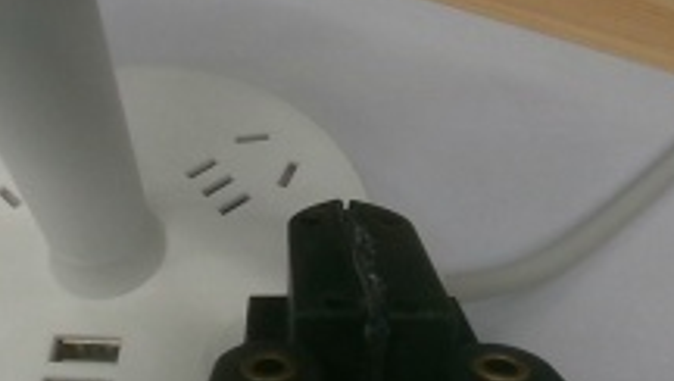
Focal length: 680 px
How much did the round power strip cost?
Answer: Can't tell from the photo.
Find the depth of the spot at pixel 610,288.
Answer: 7 inches
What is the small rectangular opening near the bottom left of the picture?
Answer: A USB port
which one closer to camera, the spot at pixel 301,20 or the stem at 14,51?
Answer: The stem at 14,51
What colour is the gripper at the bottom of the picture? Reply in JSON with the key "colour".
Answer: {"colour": "black"}
